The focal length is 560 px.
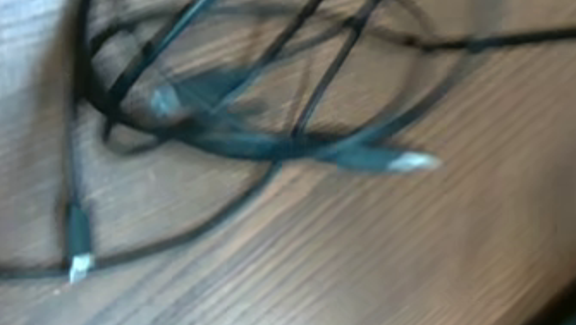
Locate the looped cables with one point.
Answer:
(248, 69)

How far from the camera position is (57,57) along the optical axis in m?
0.262

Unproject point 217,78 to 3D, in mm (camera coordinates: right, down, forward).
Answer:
(-36, -44, 296)

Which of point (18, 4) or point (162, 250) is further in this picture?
point (162, 250)

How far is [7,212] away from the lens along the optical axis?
0.257 m

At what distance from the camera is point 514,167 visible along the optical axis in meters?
0.399

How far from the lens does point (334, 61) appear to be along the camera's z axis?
1.069 feet

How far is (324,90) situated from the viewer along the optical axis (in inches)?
12.76

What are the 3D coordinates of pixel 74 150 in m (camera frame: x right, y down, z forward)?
(-0.098, -0.005, 0.268)

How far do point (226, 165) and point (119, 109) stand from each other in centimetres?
6.0

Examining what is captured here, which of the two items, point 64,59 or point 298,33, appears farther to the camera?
point 298,33

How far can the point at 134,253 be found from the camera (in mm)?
282

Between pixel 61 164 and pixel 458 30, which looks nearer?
pixel 61 164

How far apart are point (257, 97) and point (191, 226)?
7.7 cm

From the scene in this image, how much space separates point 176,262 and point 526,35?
29.2cm

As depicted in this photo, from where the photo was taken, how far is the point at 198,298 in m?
0.298

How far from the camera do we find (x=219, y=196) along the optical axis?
300mm

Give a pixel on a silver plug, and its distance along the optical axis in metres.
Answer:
[403, 162], 0.353 metres

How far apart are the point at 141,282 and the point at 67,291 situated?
3.4cm
